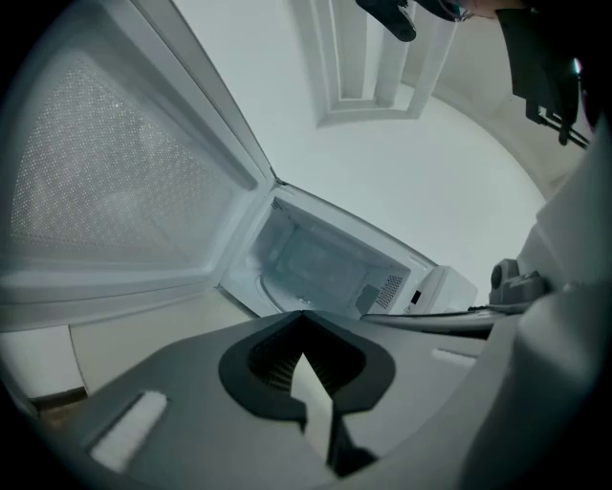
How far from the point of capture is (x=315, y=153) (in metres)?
0.663

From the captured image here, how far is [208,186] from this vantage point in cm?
13.7

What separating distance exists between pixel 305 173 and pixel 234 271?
0.566 metres

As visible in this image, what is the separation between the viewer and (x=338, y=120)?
0.693 metres

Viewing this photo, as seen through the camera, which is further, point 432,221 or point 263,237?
point 432,221

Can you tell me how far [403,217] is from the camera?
1.782 ft

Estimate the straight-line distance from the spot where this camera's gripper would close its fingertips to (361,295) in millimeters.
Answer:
325

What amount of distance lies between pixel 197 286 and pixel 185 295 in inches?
0.87

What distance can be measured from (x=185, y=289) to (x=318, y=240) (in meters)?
0.403

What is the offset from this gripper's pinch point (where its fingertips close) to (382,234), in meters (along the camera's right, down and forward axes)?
(0.121, -0.067, 0.109)

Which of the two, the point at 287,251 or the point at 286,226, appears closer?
the point at 286,226

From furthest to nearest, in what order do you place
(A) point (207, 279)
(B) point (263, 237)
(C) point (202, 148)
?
(B) point (263, 237)
(A) point (207, 279)
(C) point (202, 148)

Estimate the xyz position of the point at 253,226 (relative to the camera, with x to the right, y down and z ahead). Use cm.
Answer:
(-9.1, -3.1, 25.1)

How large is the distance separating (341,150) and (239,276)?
0.728 metres

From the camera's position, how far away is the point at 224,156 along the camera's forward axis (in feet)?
0.423

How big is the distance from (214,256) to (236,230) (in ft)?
0.179

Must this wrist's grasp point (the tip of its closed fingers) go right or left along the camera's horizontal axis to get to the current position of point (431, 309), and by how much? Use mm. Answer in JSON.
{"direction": "right", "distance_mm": 187}

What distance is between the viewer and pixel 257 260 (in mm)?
374

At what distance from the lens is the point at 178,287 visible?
14.8 centimetres

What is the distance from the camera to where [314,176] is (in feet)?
2.087

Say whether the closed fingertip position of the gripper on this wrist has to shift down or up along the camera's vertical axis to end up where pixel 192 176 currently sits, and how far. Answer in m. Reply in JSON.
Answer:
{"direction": "up", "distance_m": 0.119}

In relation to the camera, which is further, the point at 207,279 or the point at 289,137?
the point at 289,137

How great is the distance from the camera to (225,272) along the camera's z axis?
9.47 inches

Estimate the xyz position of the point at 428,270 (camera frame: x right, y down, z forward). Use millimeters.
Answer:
(209, 46, 196)

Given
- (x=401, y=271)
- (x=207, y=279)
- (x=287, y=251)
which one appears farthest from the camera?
(x=287, y=251)

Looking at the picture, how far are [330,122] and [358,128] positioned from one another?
0.553 ft

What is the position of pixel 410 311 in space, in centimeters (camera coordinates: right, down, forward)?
(17.7, 11.4, 19.5)
